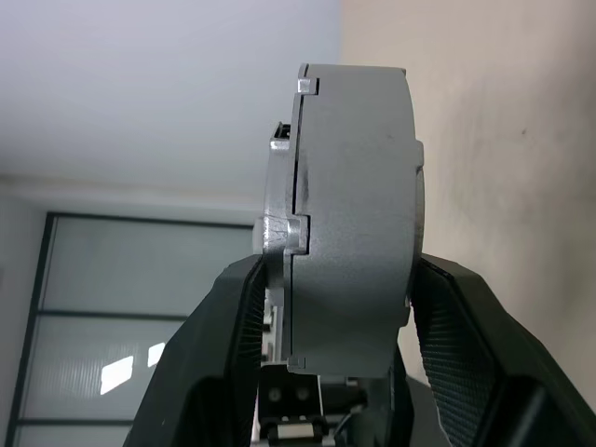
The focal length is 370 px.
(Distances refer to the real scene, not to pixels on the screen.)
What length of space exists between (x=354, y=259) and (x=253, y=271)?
2.4cm

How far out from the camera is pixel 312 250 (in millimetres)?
86

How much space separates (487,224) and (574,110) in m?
0.08

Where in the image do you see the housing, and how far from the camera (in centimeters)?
(359, 214), 8.5 centimeters

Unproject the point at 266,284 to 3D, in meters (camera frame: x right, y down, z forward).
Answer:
(-0.007, 0.016, 0.095)

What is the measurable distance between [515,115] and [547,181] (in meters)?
0.04

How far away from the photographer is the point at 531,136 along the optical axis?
0.18 metres

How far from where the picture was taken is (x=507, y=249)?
19.8cm

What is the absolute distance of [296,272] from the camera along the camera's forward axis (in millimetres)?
86

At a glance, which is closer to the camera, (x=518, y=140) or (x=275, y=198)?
(x=275, y=198)

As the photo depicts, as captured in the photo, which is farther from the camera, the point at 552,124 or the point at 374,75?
the point at 552,124

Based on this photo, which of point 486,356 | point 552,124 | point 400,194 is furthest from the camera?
point 552,124

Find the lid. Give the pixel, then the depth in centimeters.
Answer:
(280, 234), 9.0 centimeters

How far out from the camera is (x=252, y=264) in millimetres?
90

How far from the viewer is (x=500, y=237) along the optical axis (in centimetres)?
20.4

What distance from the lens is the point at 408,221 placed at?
8.4 centimetres

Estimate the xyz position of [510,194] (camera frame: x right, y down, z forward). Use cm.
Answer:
(11.8, -1.6, 19.8)

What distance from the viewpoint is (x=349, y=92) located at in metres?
0.10
